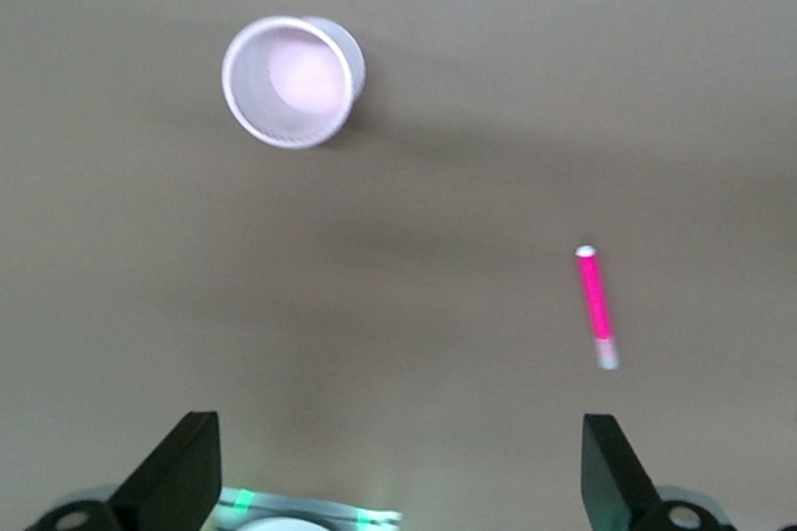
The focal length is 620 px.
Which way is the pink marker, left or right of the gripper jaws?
right
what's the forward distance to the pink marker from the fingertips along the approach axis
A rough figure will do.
40 cm
